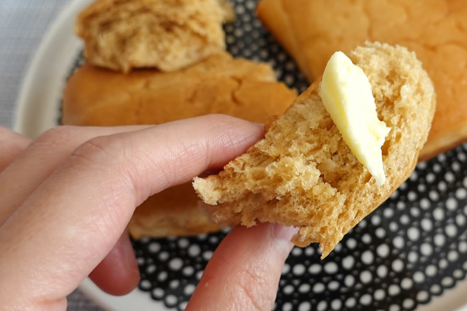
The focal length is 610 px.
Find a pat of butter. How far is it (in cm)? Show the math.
Pixel: (355, 112)
Edge pixels: (333, 54), (381, 184)
Size in the image = √((381 − 333)² + (184 − 54)²) = 139 px
True size ≈ 3.3 cm
Distance from the camera = focal length × true size / size in the image = 610 × 3.3 / 139 = 14.5 cm
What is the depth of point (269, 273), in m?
0.15
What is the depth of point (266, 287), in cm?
14.7
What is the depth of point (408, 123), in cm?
15.2
